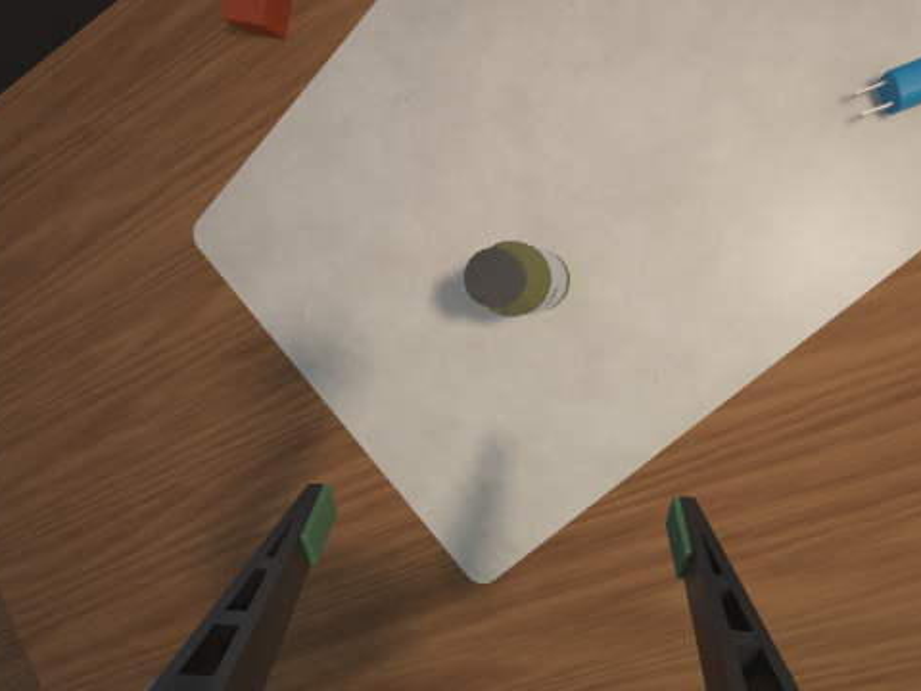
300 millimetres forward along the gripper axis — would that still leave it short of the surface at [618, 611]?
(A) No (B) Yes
A
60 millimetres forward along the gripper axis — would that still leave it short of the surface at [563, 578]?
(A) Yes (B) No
A
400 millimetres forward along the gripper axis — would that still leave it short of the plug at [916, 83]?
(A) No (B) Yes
A
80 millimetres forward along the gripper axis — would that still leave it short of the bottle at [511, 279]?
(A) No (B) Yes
B
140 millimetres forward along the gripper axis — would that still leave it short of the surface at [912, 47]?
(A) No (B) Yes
B
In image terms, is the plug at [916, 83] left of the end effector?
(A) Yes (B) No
B
